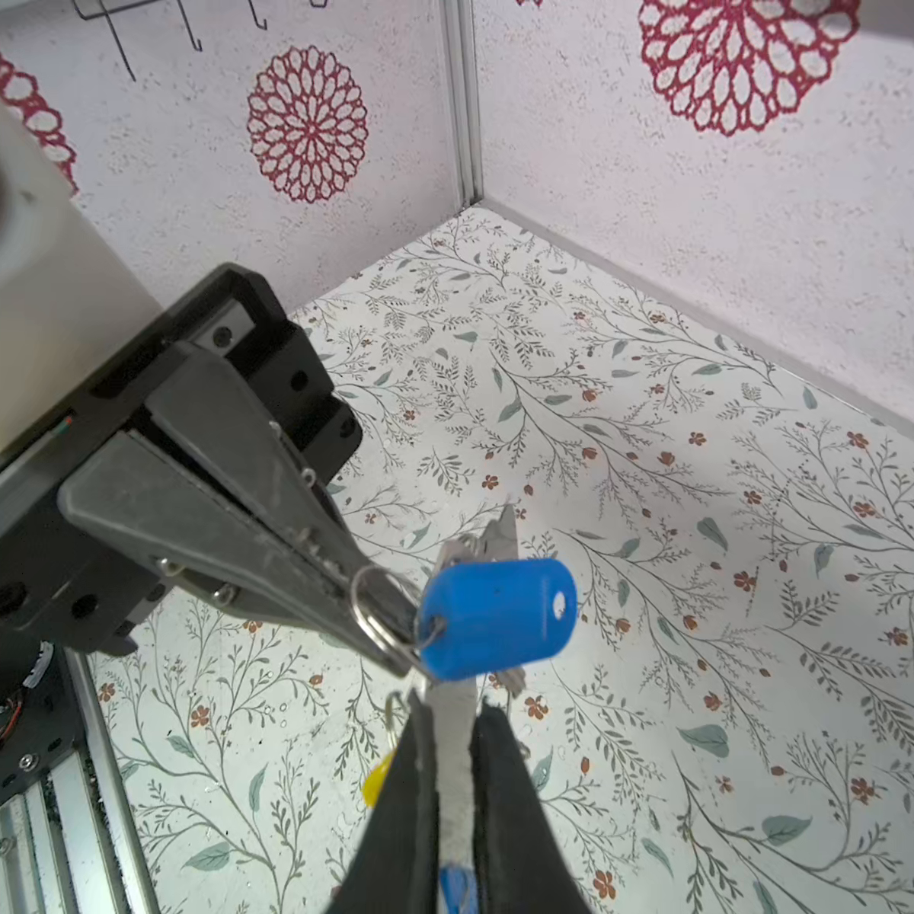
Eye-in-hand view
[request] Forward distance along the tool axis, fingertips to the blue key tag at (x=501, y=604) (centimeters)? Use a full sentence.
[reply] The fingertips would draw even with the blue key tag at (x=501, y=604) after a forward move of 1.2 cm.
